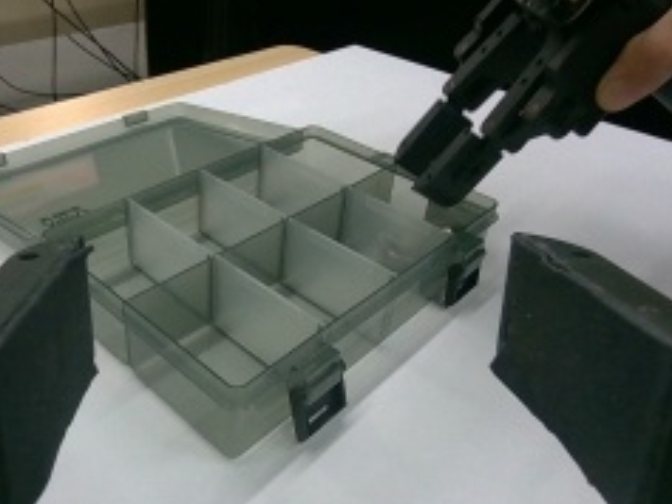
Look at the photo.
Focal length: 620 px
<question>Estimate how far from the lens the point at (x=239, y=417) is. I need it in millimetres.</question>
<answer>214 mm</answer>
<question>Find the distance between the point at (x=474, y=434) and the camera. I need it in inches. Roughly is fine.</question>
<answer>10 in</answer>
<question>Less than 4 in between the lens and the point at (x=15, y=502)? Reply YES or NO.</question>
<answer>YES</answer>
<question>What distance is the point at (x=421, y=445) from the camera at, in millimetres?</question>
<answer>252 mm</answer>
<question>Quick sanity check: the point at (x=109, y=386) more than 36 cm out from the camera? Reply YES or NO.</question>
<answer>NO</answer>
